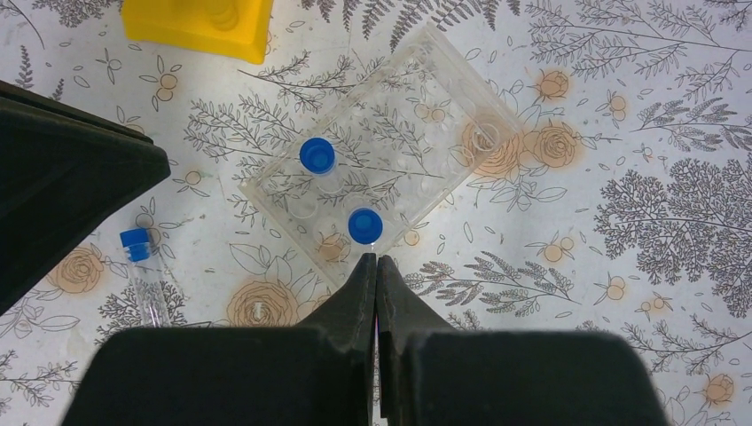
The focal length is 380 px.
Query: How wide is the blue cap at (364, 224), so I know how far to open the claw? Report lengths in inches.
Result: ~0.5 in
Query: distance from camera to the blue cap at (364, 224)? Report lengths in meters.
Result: ~0.141 m
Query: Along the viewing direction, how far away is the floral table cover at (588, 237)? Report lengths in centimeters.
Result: ~24.0 cm
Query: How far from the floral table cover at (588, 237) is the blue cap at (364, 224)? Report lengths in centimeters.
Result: ~16.9 cm
